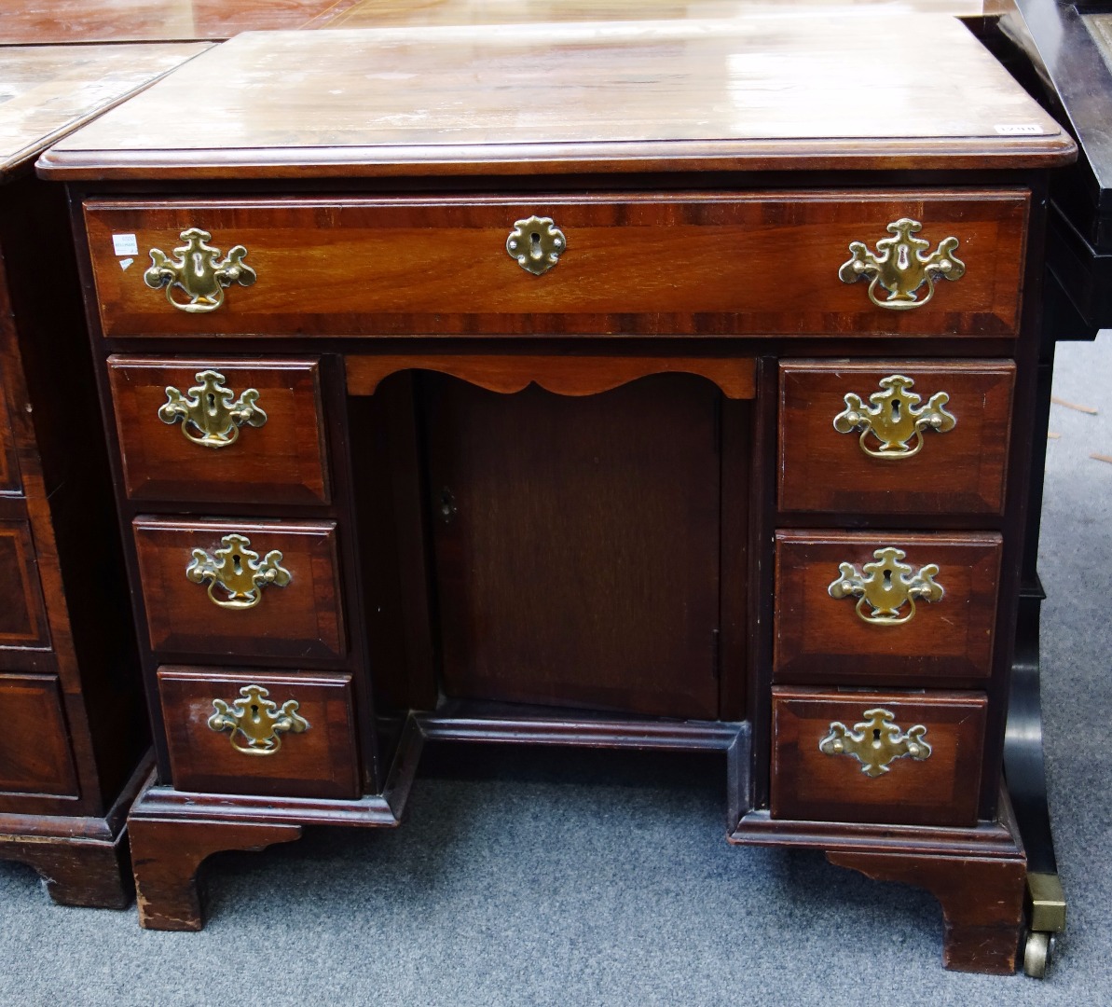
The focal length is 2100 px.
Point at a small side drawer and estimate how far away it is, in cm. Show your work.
Pixel: (894, 436)
Opposite edges: (781, 441), (1008, 432)
Size in pixels = √((1008 - 781)² + (441 - 432)²) = 227 px
Physical size ≈ 18.4 cm
Distance from the camera = focal length · physical size / size in pixels = 2100 · 18.4 / 227 = 170.2 cm
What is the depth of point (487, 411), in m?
1.98
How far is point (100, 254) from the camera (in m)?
1.71
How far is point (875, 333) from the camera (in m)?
1.67
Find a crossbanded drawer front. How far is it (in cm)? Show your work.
Pixel: (585, 263)
Opposite edges: (98, 269), (1019, 263)
Size in pixels = √((1019 - 98)² + (269 - 263)²) = 921 px
Physical size ≈ 73.3 cm
Distance from the camera = focal length · physical size / size in pixels = 2100 · 73.3 / 921 = 167.1 cm
